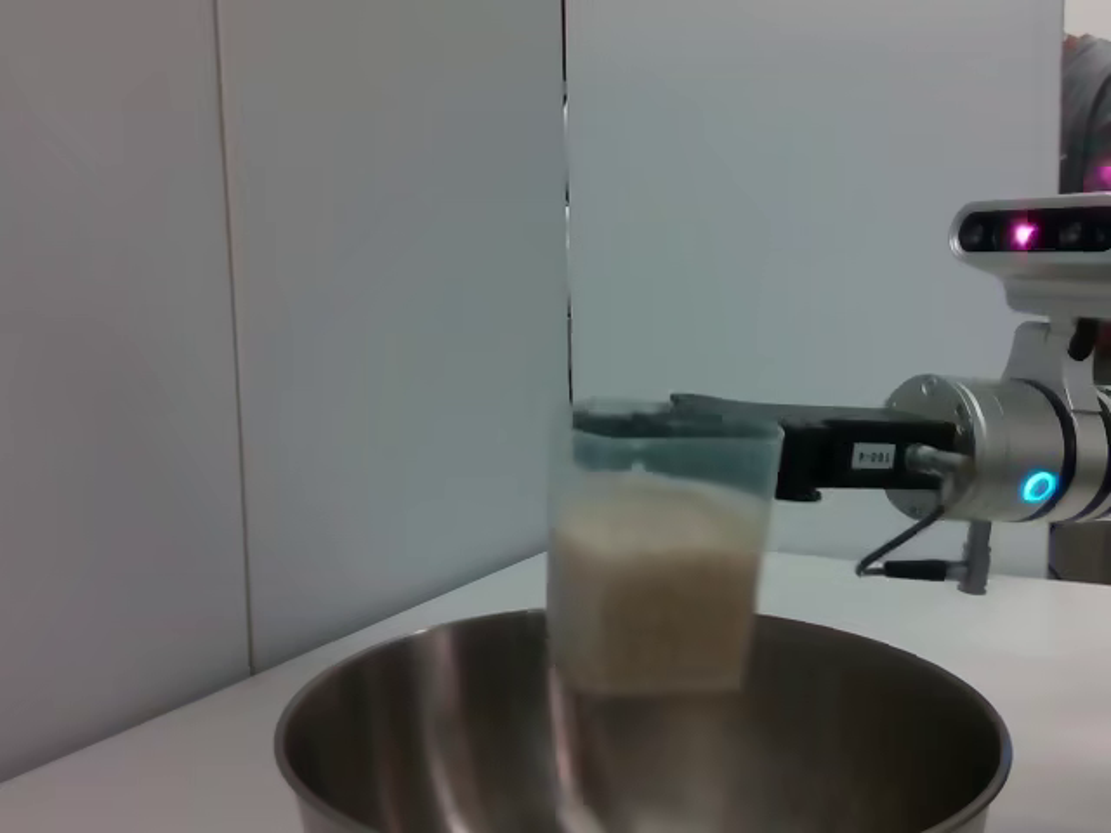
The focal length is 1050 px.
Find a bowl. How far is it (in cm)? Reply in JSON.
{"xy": [401, 731], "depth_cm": 37.6}
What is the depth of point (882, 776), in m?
0.35
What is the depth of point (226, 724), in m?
0.56
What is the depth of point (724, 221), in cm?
88.7
